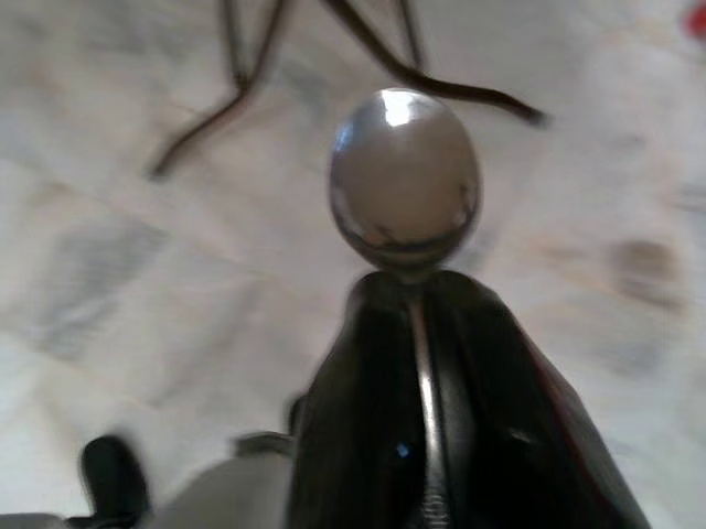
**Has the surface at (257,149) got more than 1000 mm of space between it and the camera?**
no

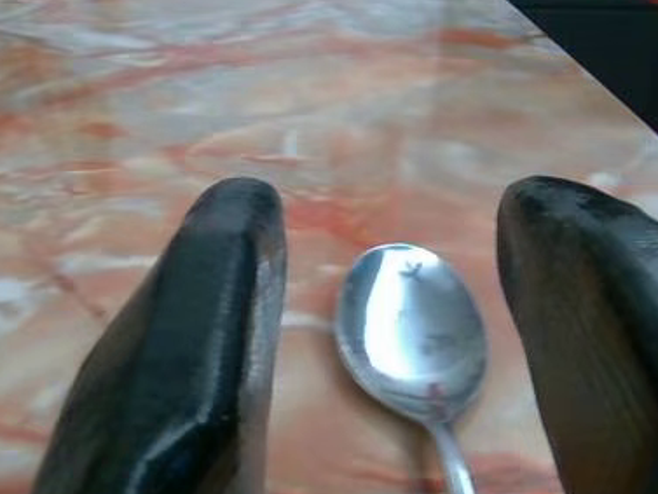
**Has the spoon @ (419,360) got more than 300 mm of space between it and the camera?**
no

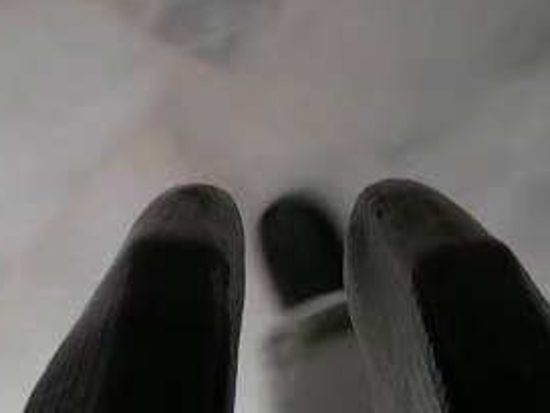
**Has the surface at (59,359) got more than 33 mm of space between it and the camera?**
yes

